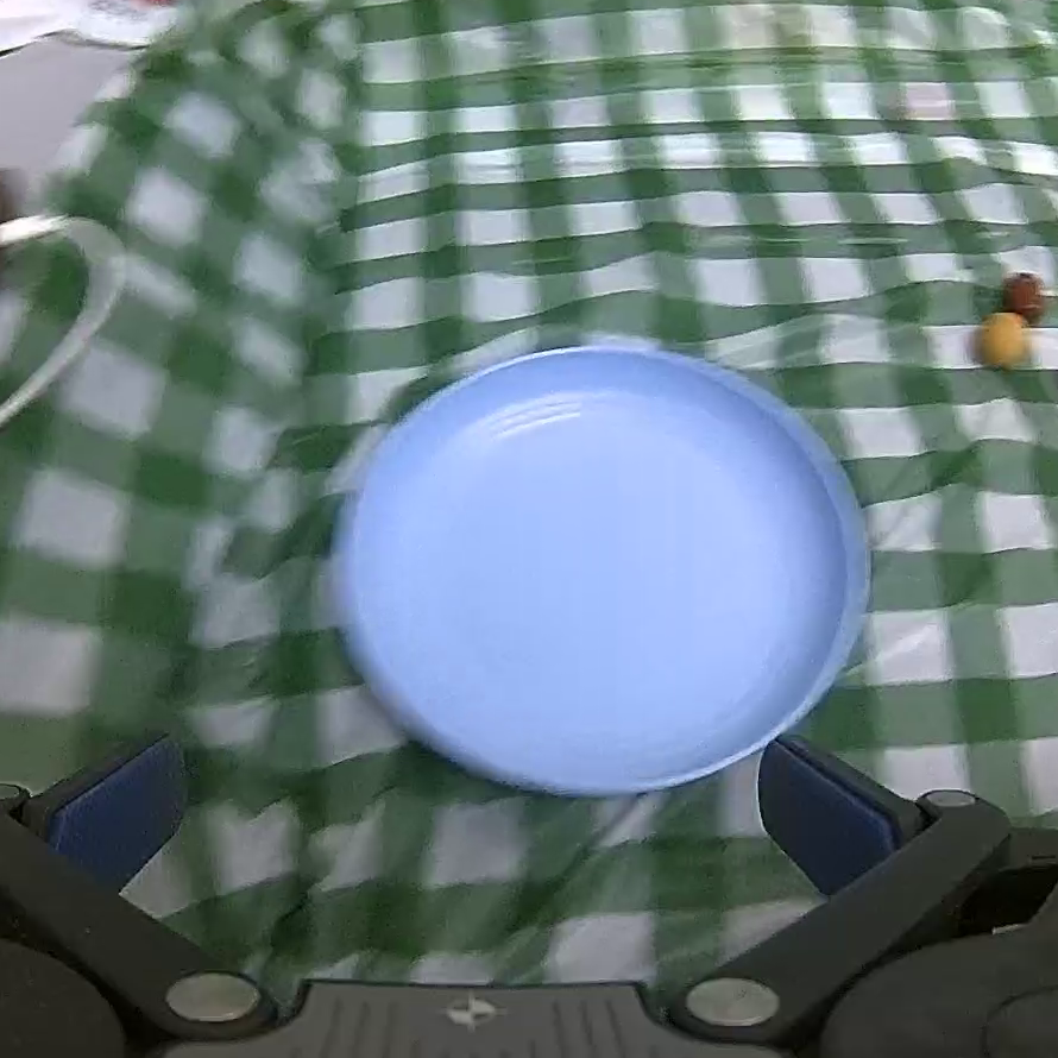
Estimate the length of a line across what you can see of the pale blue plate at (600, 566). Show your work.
True size ≈ 20.4 cm
Opposite edges: (341, 629), (860, 513)
Apparent size = √((860 − 341)² + (629 − 513)²) = 532 px
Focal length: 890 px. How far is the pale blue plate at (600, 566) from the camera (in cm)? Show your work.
Depth = focal length × true size ÷ apparent size = 890 × 20.4 ÷ 532 = 34.1 cm
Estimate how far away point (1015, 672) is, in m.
0.304
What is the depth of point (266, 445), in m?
0.352
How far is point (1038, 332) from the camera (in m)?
0.400
